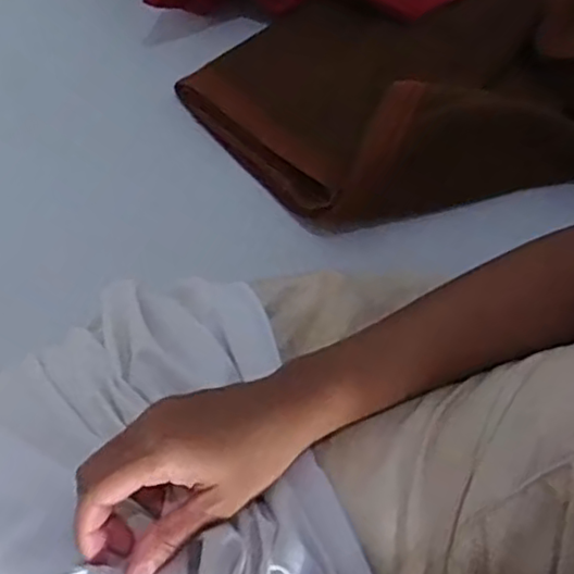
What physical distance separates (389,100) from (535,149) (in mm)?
147

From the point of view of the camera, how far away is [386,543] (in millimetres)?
370

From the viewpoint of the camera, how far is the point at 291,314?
0.48 meters

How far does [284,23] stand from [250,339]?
0.48m

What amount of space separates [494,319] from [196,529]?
193mm

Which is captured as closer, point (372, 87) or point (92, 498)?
point (92, 498)

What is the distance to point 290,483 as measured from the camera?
15.17 inches

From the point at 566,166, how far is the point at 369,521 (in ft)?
1.44

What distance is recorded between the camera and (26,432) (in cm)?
45.3

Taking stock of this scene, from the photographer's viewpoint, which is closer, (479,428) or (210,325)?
(479,428)

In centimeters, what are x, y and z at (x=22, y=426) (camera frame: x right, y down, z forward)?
(-16.6, 8.6, 45.9)

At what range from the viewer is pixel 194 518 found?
35.8 centimetres

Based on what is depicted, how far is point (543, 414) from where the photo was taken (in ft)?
1.19

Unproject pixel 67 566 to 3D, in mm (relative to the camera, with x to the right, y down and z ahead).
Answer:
(-106, 134, 362)

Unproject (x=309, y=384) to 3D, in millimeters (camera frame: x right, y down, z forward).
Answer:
(12, 52, 396)

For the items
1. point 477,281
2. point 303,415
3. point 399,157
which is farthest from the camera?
point 399,157

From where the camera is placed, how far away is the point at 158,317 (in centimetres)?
48.6

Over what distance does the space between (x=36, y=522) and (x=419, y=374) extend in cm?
21.5

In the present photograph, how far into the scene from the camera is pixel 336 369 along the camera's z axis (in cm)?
39.9

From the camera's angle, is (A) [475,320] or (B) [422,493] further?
(A) [475,320]

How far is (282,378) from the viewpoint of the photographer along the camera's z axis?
1.314 ft

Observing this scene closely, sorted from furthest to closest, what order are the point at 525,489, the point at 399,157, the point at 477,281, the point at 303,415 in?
the point at 399,157 > the point at 477,281 > the point at 303,415 > the point at 525,489

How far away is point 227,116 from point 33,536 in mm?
458
